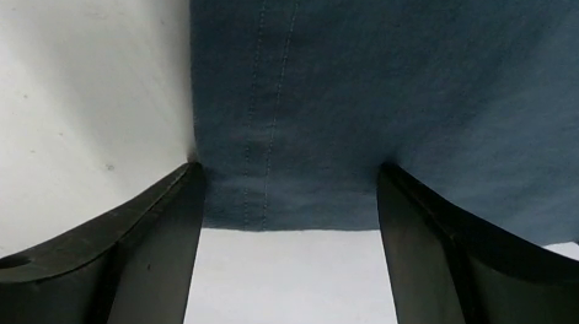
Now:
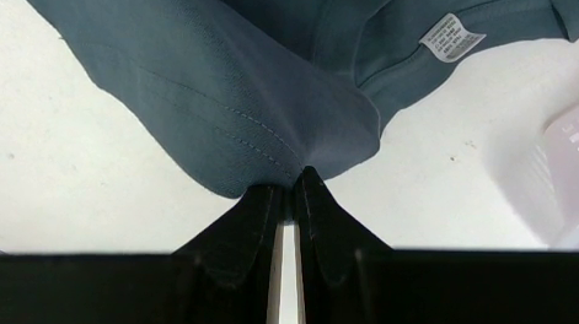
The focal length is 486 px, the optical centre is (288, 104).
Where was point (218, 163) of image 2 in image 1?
moved
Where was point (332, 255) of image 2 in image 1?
on the gripper
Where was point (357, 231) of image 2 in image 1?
on the gripper
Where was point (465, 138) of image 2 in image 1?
out of view
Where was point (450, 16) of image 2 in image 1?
out of view
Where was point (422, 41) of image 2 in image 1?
out of view
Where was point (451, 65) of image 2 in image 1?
out of view
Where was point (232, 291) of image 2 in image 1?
on the gripper
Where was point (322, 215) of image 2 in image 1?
on the gripper
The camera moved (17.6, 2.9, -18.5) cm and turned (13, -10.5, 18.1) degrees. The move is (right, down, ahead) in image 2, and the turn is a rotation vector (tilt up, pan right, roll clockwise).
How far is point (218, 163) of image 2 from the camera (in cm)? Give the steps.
Same point in image 1: it moved, so can't triangulate
Depth ≈ 13.8 cm
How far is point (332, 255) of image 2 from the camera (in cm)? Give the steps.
Same point in image 1: it moves with the camera, so can't triangulate
Depth ≈ 7.7 cm
